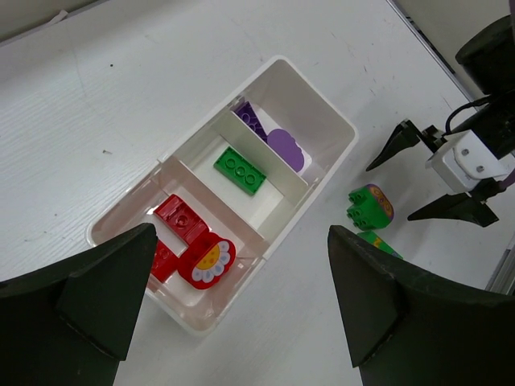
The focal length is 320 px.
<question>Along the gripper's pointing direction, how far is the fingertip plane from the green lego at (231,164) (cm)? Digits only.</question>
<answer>20.8</answer>
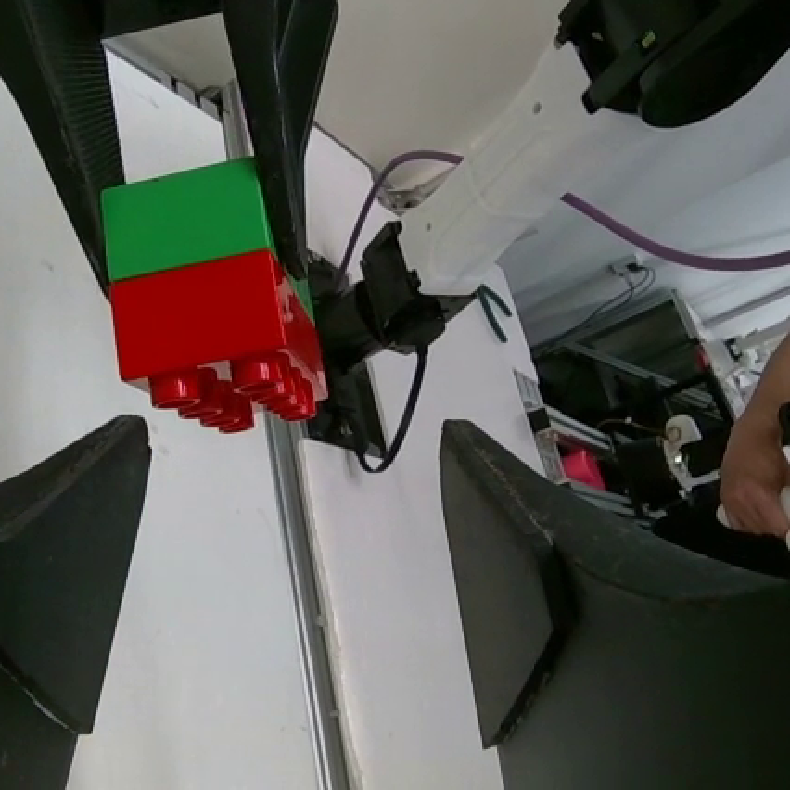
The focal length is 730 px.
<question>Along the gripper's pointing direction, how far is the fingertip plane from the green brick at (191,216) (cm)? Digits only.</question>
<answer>2.4</answer>
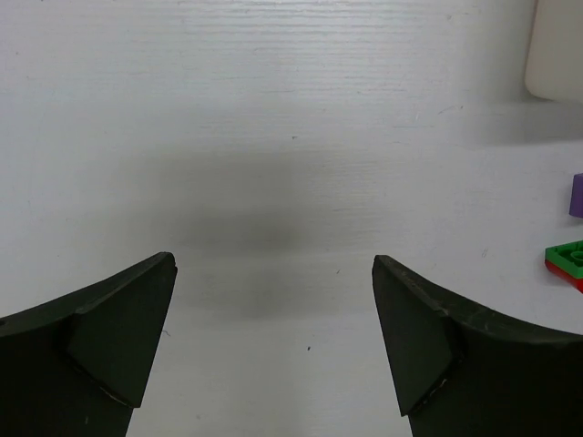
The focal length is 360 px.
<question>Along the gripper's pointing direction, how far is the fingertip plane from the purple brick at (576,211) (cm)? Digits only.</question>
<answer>9.2</answer>
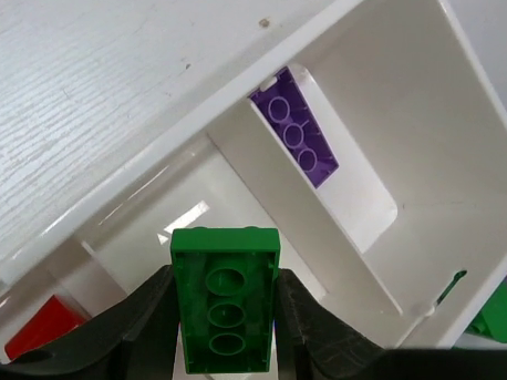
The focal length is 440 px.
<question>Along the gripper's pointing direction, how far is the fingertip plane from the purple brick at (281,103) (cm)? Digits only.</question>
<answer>11.1</answer>
